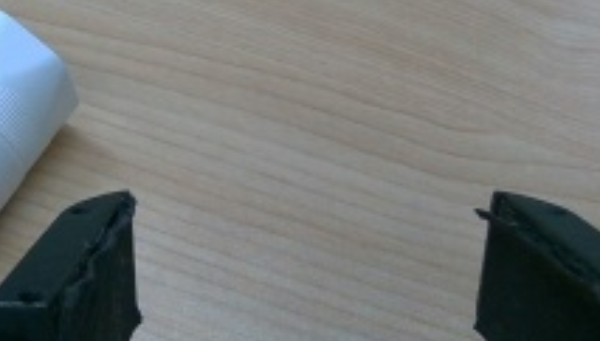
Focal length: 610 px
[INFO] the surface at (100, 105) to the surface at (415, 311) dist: 107 mm.
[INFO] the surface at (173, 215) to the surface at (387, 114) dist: 72 mm.
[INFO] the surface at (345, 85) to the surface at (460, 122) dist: 37 mm.
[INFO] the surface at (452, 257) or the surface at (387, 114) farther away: The surface at (387, 114).
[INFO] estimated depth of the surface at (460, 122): 190 mm.
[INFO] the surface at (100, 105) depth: 180 mm.
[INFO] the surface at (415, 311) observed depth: 152 mm.
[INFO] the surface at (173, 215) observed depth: 161 mm.
